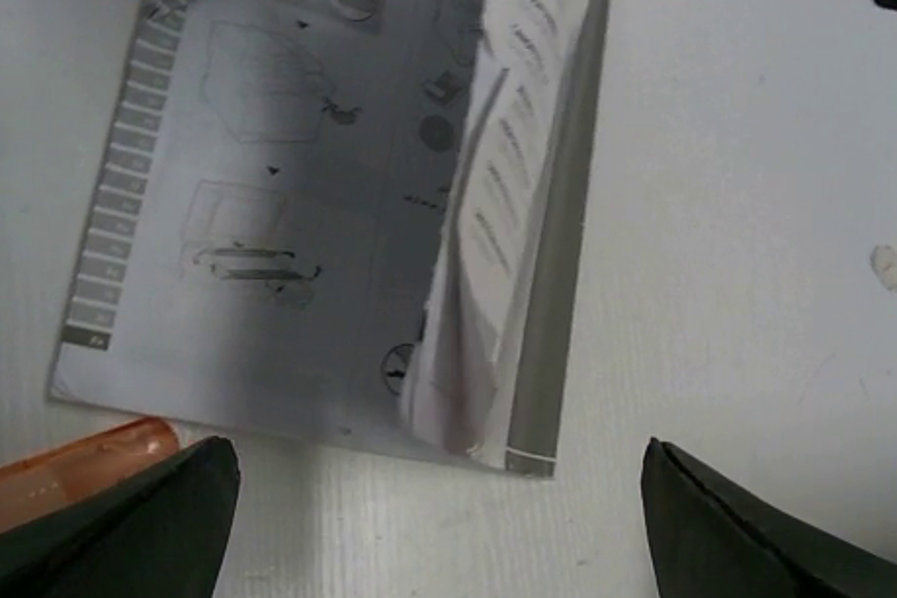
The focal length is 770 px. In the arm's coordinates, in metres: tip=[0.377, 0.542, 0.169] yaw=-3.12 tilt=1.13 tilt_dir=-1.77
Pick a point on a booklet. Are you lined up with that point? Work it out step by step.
Booklet: at (333, 243)
Spot straight below the gripper: (285, 484)
Error right in the picture ≈ 0.012 m
Error up in the picture ≈ 0.091 m
Picture right, in the arm's axes = (cos(yaw), sin(yaw)) = (cos(-3.12), sin(-3.12)) = (-1.000, -0.022)
Picture up, in the arm's axes = (-sin(yaw), cos(yaw)) = (0.022, -1.000)
Move = error right × picture right + error up × picture up = 0.012 × (-1.000, -0.022) + 0.091 × (0.022, -1.000) = (-0.010, -0.091) m
Goal = tip + move = (0.377, 0.542) + (-0.010, -0.091) = (0.367, 0.451) m
Distance to move = √((-0.010)² + (-0.091)²) = 0.092 m
Lined up (within 0.02 m)? 0.092 ≥ 0.02, so no
